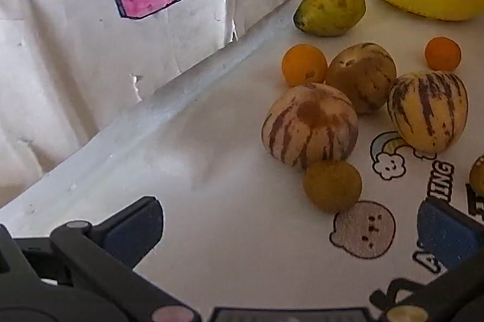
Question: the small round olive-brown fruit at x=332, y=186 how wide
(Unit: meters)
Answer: about 0.029 meters

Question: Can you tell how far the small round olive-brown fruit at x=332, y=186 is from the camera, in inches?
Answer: about 7.5 inches

